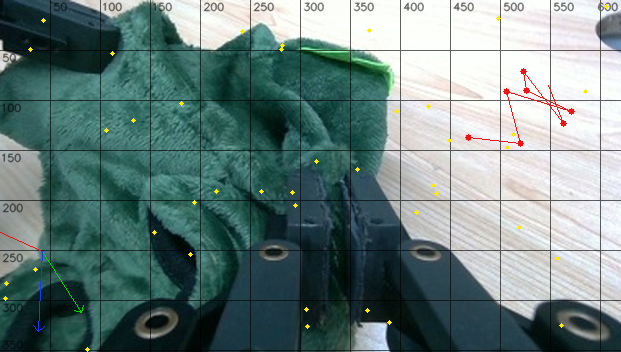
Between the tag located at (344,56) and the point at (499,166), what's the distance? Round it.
12 cm.

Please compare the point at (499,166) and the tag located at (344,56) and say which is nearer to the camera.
The tag located at (344,56).

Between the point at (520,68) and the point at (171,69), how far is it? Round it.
22 cm.

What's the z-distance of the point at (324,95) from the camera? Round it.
13 cm.

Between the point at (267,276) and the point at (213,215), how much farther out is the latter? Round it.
3 cm.

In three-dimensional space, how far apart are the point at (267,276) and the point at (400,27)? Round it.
26 cm.

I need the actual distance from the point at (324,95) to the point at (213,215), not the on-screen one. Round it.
6 cm.

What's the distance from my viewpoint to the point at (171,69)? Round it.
13 cm.

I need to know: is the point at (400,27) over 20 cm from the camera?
Yep.

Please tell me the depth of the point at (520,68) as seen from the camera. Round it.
23 cm.

